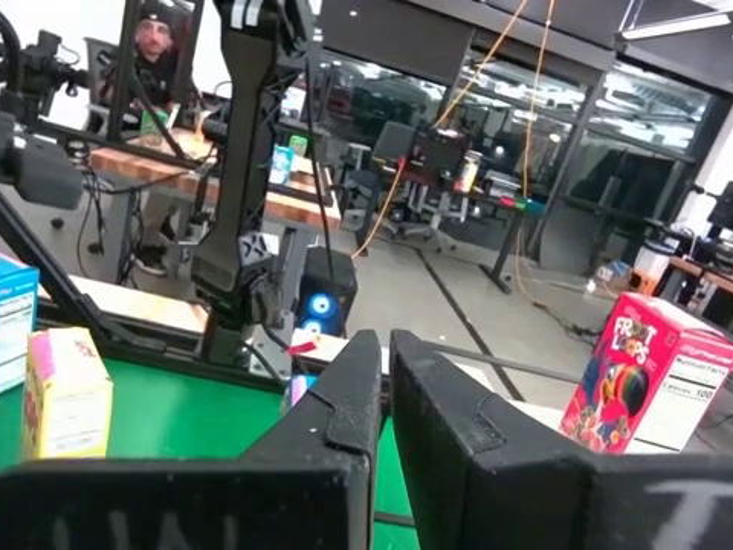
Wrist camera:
Operator: Where along the depth axis is the surface at x=464, y=330, counting from the camera, in meters?
Robot: 3.33 m
Operator: Where along the depth axis is the surface at x=553, y=303, counting from the camera, in meters?
Robot: 4.47 m
Operator: Verify: the surface at x=536, y=148 has smaller depth from the camera than the surface at x=248, y=225.
Robot: no
Operator: What is the distance between the camera and the surface at x=512, y=350, in meters?
Robot: 3.26 m
Operator: Depth of the surface at x=145, y=190 from the viewer, in meters?
Robot: 1.50 m
Operator: I want to know how far the surface at x=248, y=225 is from the surface at x=512, y=350. Give it in meters.
Robot: 2.99 m
